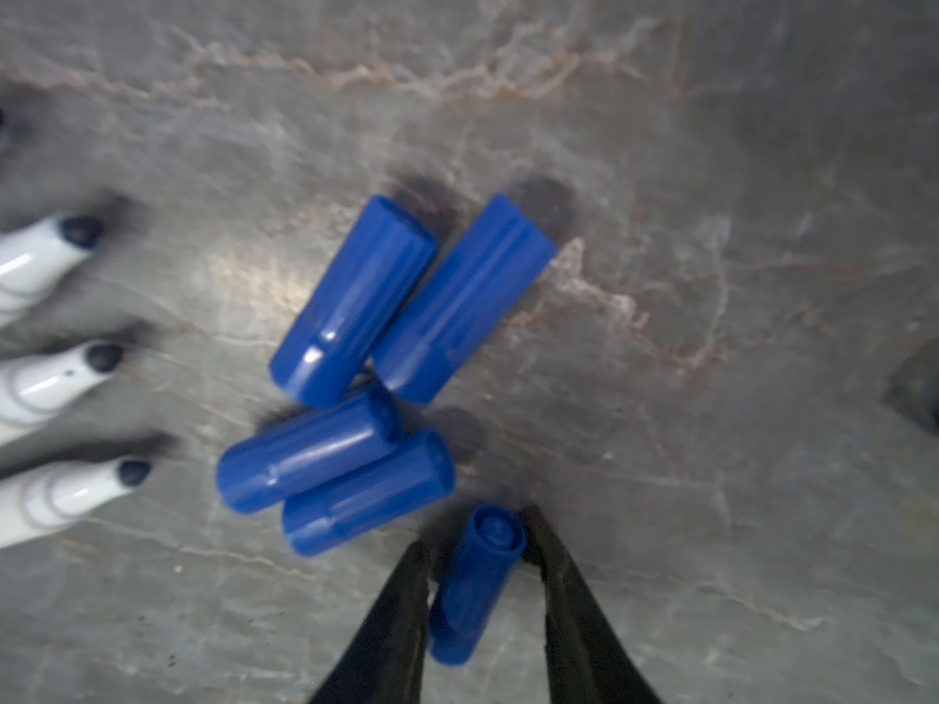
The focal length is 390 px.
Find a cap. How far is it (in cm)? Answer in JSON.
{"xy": [473, 588], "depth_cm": 8.4}
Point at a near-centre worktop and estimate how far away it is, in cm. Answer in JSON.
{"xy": [769, 244], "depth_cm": 6.9}
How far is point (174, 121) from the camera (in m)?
0.066
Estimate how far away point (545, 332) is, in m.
0.076
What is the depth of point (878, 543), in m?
0.091
